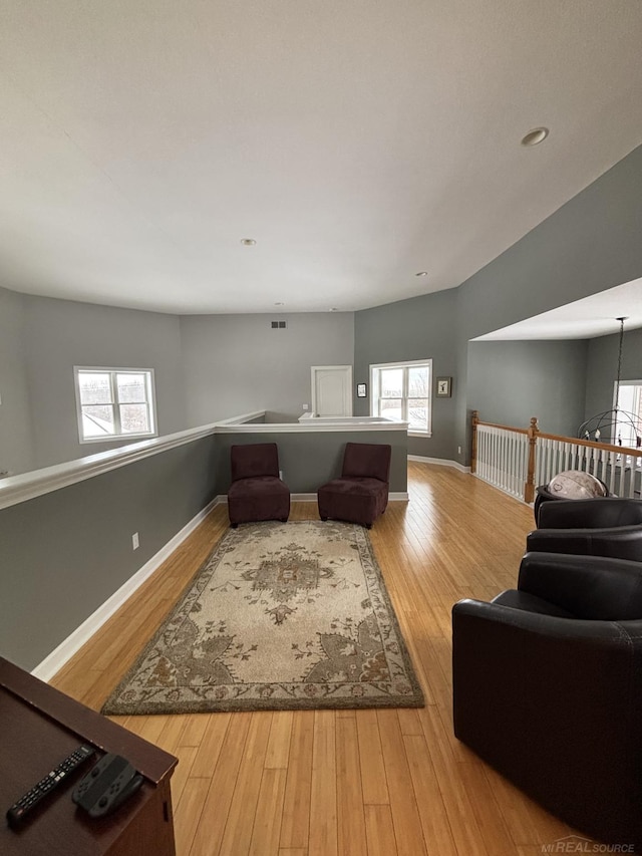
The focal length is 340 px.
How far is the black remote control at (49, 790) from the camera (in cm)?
71.6
